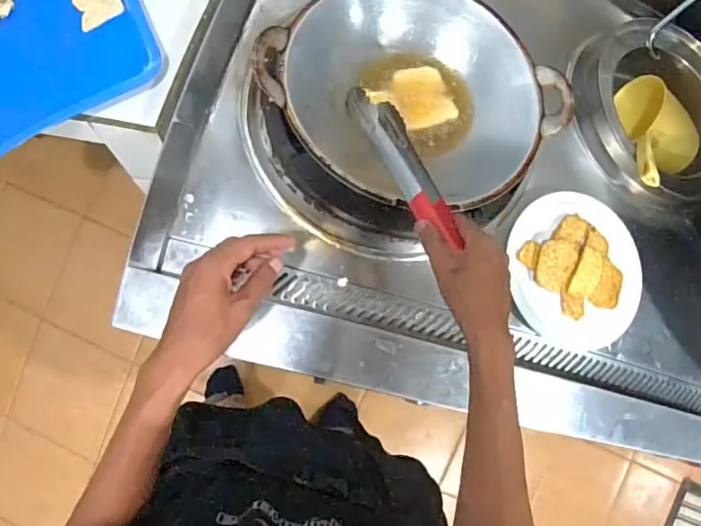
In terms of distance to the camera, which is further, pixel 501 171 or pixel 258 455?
pixel 501 171

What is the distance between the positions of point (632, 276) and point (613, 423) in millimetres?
222

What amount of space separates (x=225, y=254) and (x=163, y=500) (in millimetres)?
204

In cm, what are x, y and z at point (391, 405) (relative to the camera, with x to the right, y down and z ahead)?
(10.5, 35.7, 135.4)

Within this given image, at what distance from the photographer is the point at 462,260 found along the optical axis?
48.3cm

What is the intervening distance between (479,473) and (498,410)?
54mm

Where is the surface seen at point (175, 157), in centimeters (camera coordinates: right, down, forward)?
(-21.8, -13.8, 66.3)

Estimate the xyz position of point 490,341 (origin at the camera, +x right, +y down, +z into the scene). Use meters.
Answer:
(0.117, 0.064, 0.447)

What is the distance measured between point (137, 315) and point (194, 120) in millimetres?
259

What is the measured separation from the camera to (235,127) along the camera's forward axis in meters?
0.710

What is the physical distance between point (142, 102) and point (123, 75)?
57 millimetres

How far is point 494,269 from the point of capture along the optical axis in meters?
0.488

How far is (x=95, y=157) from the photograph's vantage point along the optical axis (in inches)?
55.48

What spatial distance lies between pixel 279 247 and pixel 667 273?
2.198 ft

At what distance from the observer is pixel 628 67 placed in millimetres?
840

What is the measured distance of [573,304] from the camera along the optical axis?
0.724m

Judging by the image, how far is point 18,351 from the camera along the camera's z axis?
50.45 inches

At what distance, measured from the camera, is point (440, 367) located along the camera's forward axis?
65.9cm

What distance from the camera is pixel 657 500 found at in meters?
1.482
